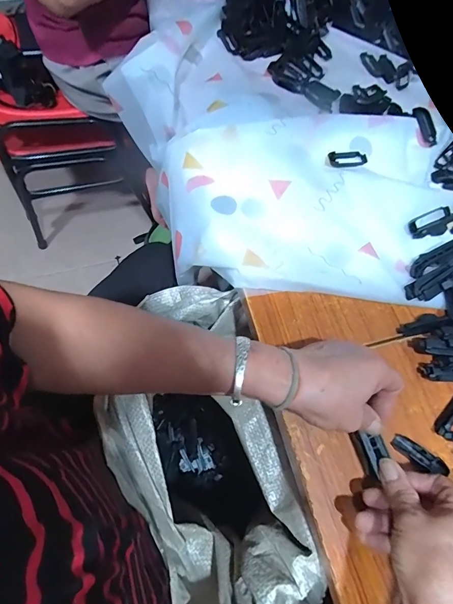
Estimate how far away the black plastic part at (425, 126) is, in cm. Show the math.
Endpoints: (418, 107), (434, 145)
Real size ≈ 5.6 cm
Size in pixels = √((434 - 418)² + (145 - 107)²) = 41 px
Focal length ≈ 360 px
Distance = focal length × real size / size in pixels = 360 × 5.6 / 41 = 49.2 cm
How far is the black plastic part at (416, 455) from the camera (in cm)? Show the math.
Endpoints: (392, 439), (448, 476)
Real size ≈ 6.5 cm
Size in pixels = √((448 - 392)² + (476 - 439)²) = 67 px
Distance = focal length × real size / size in pixels = 360 × 6.5 / 67 = 34.9 cm
